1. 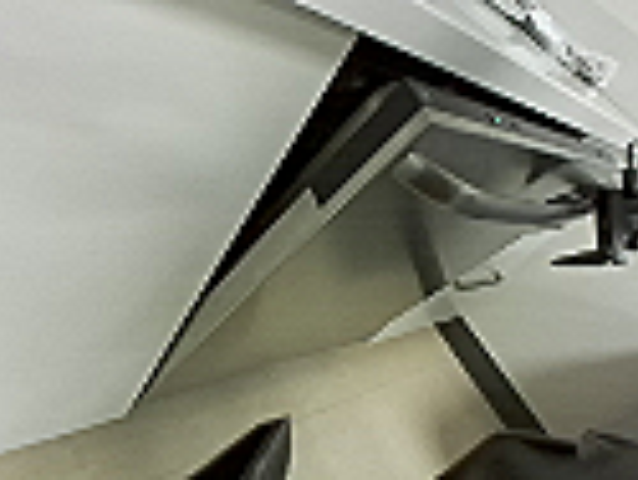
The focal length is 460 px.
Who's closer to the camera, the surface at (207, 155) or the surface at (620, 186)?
surface at (207, 155)

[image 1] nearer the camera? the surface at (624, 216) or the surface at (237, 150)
surface at (237, 150)

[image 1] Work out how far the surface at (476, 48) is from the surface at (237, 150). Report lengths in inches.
8.9

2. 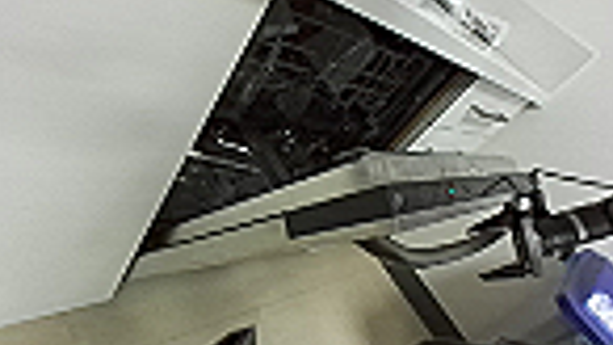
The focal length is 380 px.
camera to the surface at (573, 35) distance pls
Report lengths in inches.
45.6

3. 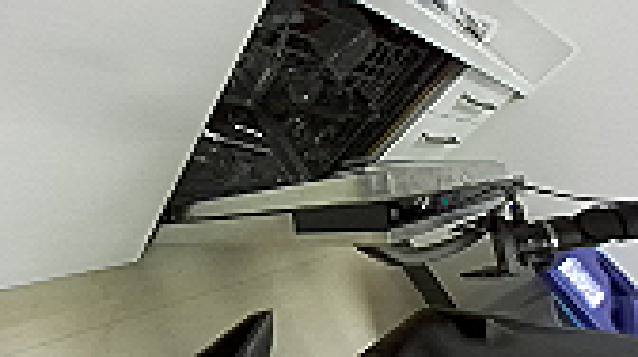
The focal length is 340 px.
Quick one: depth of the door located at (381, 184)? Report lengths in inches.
15.0

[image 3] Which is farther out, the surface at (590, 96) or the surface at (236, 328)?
surface at (590, 96)

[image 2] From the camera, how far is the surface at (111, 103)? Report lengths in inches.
18.0

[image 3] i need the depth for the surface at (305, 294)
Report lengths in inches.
47.3

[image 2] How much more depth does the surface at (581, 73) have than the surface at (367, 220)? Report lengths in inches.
29.2

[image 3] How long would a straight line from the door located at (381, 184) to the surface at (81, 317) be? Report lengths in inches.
32.1

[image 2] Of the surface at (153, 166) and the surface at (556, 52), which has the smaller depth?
surface at (153, 166)

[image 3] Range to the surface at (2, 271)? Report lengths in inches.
25.3

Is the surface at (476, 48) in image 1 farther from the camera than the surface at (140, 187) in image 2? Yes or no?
no

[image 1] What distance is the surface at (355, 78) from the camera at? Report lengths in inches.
15.6

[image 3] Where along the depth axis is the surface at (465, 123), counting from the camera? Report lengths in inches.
47.4

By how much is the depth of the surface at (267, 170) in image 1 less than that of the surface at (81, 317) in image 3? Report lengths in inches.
14.2

